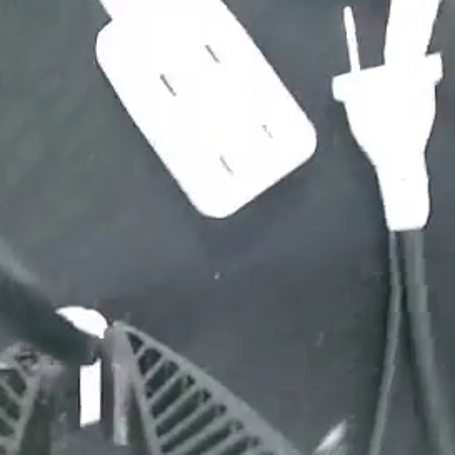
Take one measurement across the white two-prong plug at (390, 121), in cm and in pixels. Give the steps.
Real size: about 1.9 cm
Opposite edges: (349, 118), (432, 125)
Apparent size = sqrt((432 - 349)^2 + (125 - 118)^2) = 83 px
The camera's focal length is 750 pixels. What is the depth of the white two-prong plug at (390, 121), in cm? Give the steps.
Depth = focal length * real size / apparent size = 750 * 1.9 / 83 = 17.2 cm
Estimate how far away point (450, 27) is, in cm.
18.4
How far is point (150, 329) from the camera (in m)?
0.188
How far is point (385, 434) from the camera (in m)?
0.200
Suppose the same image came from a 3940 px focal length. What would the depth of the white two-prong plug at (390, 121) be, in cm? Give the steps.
Depth = focal length * real size / apparent size = 3940 * 1.9 / 83 = 90.2 cm
